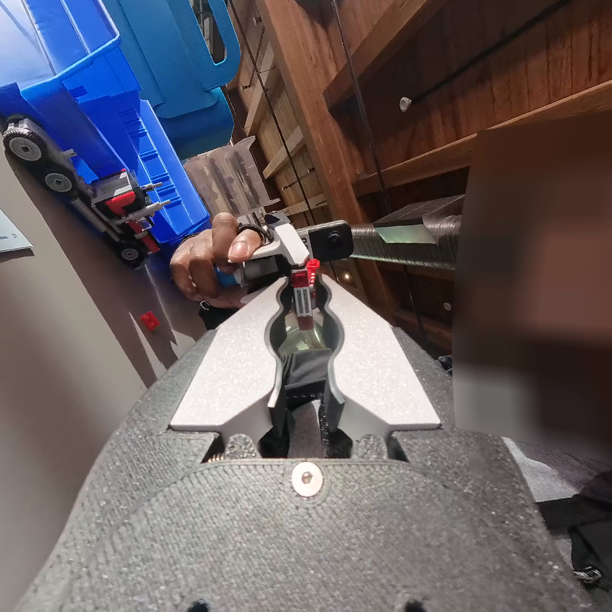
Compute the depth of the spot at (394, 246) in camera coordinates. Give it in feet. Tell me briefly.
8.8 feet.
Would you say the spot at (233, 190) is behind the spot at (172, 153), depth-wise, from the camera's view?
Yes.
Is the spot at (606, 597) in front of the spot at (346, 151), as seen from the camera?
Yes.
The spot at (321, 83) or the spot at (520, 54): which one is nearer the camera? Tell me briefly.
The spot at (520, 54) is the nearer one.
